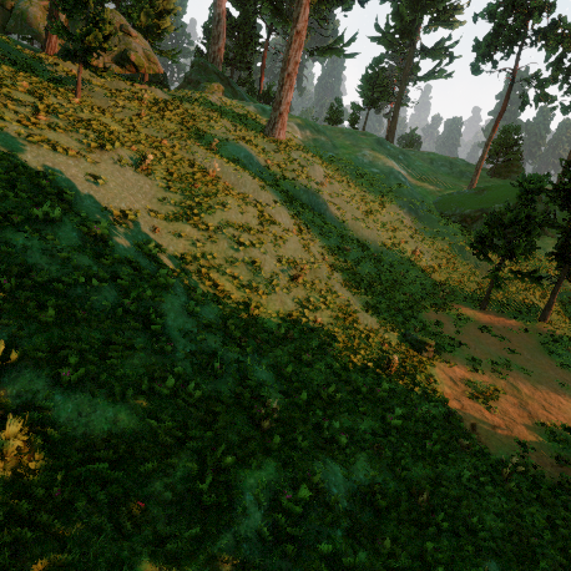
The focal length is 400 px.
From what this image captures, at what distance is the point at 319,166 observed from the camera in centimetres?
3216

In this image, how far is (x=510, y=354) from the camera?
811 inches

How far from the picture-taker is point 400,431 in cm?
1198

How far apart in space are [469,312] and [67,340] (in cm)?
2266

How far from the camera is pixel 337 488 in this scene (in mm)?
8414

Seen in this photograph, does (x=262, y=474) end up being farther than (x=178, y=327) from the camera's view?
No

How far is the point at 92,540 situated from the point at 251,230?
13.9 m

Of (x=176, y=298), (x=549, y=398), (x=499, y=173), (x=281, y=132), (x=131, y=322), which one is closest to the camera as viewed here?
(x=131, y=322)

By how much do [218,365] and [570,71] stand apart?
167 ft

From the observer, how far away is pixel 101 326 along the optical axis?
9100 mm

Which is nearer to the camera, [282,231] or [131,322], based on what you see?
[131,322]

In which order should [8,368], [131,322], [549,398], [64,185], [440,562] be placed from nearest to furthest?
[8,368]
[440,562]
[131,322]
[64,185]
[549,398]

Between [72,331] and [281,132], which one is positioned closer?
[72,331]

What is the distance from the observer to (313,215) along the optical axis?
24.8m

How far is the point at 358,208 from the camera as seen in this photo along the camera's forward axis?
30207mm

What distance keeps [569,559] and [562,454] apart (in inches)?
227

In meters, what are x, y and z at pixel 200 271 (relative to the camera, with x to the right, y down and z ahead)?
(-3.11, -0.55, 14.82)

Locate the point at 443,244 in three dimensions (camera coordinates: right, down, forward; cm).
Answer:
(1295, -335, 3204)

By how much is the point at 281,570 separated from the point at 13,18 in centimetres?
4308

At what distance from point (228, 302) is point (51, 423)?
25.4 ft

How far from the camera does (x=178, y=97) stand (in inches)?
1277

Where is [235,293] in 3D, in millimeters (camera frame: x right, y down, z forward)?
(-1860, 285, 15055)

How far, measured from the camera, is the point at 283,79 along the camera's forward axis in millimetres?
29990
